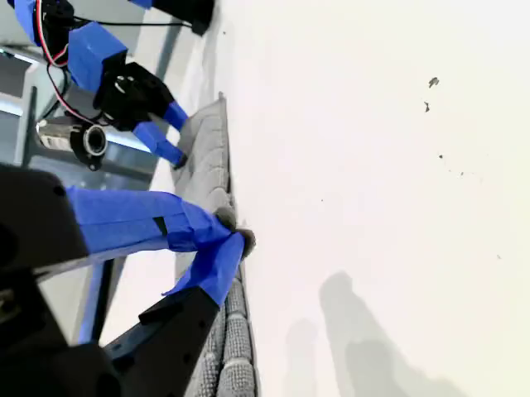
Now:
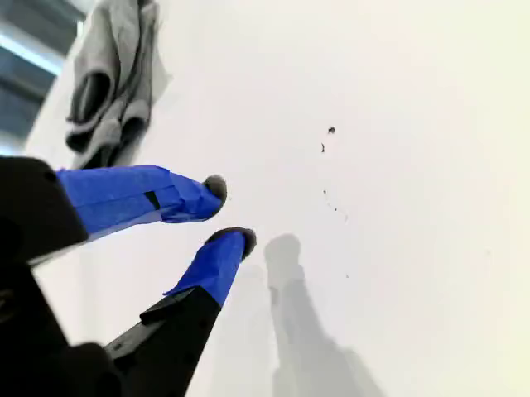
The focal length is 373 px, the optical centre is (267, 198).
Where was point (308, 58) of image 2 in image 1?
[392, 17]
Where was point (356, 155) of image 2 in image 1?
[474, 100]
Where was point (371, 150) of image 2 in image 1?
[494, 87]
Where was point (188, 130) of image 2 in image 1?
[271, 136]
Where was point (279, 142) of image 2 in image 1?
[370, 117]
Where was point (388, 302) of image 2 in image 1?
out of view
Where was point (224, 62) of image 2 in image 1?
[300, 59]
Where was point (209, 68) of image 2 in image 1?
[286, 70]
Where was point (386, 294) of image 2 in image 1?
out of view
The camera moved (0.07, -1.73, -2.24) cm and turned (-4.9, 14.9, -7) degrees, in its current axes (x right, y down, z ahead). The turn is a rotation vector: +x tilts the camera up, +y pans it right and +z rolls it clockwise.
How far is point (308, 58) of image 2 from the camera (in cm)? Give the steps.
Same point in image 1: (392, 17)
Lens distortion: small
Without the rotation = (392, 17) rotated by (4.9, -14.9, 7) degrees = (316, -1)
Parallax in y = -1 - 58 = -59 px
Pixels from centre = -1 - 198 = -199 px
Depth = (focal length × move down - pixels from centre × move ahead) / parallax = (373 × (-1.73) - (-199) × (-2.24)) / (-59) = (-645.29 - 445.76) / (-59) = -1091.05 / (-59) = 18.5 cm
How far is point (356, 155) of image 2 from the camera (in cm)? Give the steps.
Same point in image 1: (474, 100)
Lens distortion: small
Without the rotation = (474, 100) rotated by (4.9, -14.9, 7) degrees = (375, 96)
Parallax in y = 96 - 155 = -59 px
Pixels from centre = 96 - 198 = -102 px
Depth = (focal length × move down - pixels from centre × move ahead) / parallax = (373 × (-1.73) - (-102) × (-2.24)) / (-59) = (-645.29 - 228.48) / (-59) = -873.77 / (-59) = 14.8 cm
